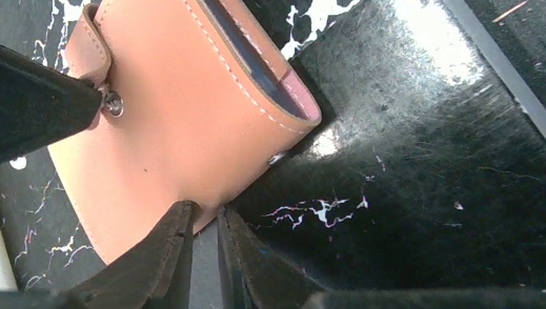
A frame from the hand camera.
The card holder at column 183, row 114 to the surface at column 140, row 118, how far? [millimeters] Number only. 19
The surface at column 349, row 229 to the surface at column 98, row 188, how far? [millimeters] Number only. 92
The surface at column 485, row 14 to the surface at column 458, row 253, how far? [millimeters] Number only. 56
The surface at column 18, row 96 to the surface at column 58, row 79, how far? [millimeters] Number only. 12
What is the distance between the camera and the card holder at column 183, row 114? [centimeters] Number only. 13.0
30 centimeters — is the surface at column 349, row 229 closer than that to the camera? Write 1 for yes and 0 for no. 1
